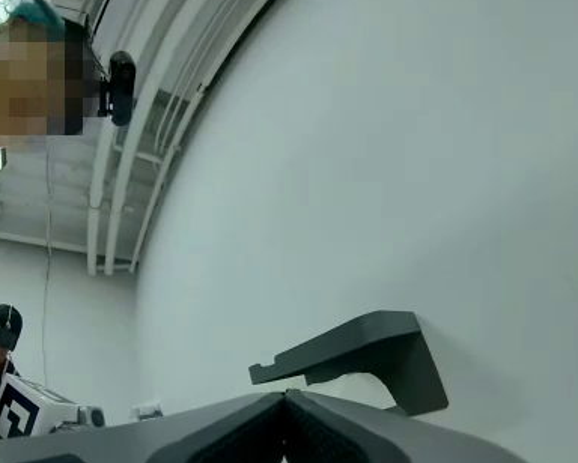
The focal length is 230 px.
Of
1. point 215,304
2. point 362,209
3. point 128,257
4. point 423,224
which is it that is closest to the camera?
point 423,224

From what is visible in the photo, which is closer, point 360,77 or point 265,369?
point 265,369

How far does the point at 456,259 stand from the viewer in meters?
0.192

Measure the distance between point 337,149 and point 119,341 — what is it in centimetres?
211.8

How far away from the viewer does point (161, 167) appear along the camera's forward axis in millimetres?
1498

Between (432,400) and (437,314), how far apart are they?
0.084 meters

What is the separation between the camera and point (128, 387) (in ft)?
4.061

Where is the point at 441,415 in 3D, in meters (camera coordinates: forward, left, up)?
(0.144, -0.146, -0.164)

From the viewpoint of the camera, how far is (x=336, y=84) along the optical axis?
429mm

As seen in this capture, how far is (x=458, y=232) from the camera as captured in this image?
0.654 ft

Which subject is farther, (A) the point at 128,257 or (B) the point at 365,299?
(A) the point at 128,257

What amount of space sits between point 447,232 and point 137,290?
229.1 centimetres

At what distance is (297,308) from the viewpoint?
0.333 meters

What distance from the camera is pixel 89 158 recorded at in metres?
1.463

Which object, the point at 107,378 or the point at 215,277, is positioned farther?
the point at 107,378

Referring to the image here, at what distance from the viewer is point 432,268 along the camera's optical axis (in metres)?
0.207

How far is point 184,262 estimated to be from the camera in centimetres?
85.9

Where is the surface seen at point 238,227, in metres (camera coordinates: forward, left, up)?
(0.563, 0.125, 0.011)

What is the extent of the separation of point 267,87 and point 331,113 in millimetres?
415

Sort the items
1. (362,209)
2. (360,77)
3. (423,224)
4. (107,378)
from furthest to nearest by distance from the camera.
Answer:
(107,378) → (360,77) → (362,209) → (423,224)

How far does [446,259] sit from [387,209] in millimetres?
94

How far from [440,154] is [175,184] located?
154.2 cm

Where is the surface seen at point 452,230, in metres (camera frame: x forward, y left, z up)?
(0.204, -0.164, 0.006)
